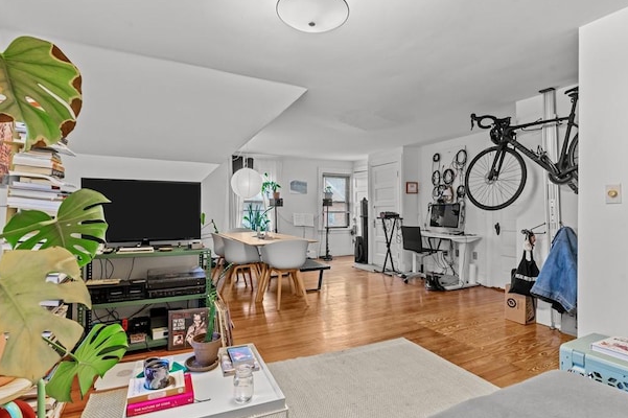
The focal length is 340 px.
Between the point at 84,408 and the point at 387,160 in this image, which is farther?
the point at 387,160

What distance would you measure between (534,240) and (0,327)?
3.91 metres

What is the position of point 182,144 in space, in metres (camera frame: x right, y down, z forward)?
(-1.45, -0.71, 3.68)

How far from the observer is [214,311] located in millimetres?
1699

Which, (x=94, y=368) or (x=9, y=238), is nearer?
(x=9, y=238)

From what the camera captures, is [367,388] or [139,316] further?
[139,316]

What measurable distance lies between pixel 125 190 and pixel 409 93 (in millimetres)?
2754

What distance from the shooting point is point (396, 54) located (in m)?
2.47

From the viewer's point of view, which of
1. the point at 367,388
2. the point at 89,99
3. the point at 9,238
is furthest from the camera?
the point at 89,99

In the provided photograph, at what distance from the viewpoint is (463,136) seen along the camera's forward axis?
525 cm

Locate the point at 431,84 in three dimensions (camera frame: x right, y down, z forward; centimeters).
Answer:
(106, -113, 307)

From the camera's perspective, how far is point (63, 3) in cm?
179

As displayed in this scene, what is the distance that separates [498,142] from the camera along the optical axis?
11.3 feet

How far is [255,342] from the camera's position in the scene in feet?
9.38

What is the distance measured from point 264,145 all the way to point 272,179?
1352mm

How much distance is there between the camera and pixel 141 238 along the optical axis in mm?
2915

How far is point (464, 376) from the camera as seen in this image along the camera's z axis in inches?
90.0

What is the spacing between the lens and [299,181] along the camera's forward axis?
7638 millimetres

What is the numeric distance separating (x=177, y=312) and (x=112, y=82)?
73.8 inches

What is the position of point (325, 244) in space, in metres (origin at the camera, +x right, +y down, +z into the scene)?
(0.27, 0.82, 7.89)

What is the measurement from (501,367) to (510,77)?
235 cm

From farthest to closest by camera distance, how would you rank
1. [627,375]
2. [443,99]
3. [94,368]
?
[443,99], [627,375], [94,368]

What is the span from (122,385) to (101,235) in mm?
1832
